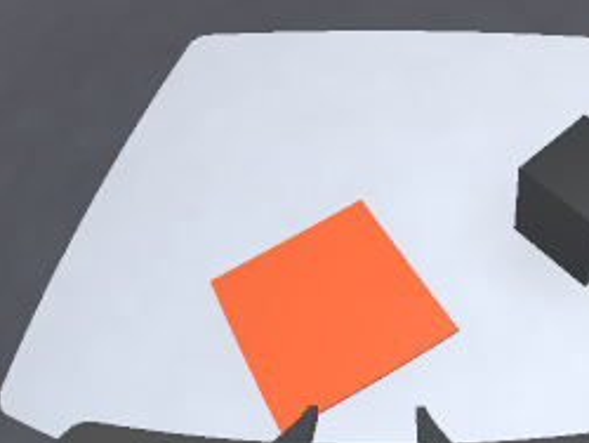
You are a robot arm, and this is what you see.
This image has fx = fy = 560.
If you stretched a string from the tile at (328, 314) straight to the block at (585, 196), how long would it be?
~12.3 centimetres.
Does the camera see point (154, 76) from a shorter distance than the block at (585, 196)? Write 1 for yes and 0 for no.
0
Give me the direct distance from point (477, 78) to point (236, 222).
~16.6 centimetres.
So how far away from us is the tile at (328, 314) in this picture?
~25.0 centimetres.
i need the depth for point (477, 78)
~31.5 centimetres.
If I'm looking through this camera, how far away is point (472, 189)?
~27.0 centimetres.
